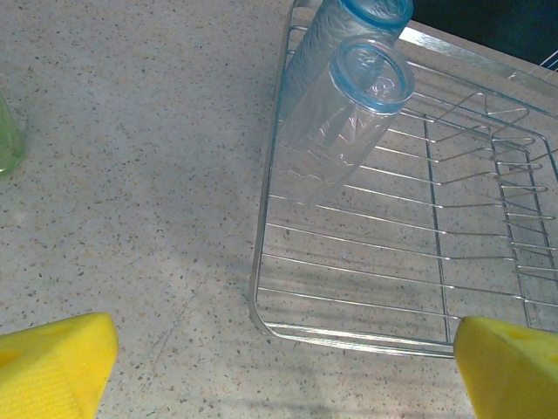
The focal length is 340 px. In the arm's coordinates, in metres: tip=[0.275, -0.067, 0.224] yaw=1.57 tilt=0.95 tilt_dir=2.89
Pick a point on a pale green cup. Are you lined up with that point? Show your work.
Pale green cup: at (7, 140)
Where the gripper would land if it went straight down: (199, 353)
Error right in the picture ≈ -0.165 m
Error up in the picture ≈ 0.144 m
Picture right, in the arm's axes = (cos(yaw), sin(yaw)) = (cos(1.57), sin(1.57)) = (0.001, 1.000)
Picture up, in the arm's axes = (-sin(yaw), cos(yaw)) = (-1.000, 0.001)
Move = error right × picture right + error up × picture up = -0.165 × (0.001, 1.000) + 0.144 × (-1.000, 0.001) = (-0.144, -0.165) m
Target = tip + move = (0.275, -0.067) + (-0.144, -0.165) = (0.131, -0.232) m
Length of the move = √((-0.144)² + (-0.165)²) = 0.219 m
Lined up (within 0.02 m)? 0.219 ≥ 0.02, so no
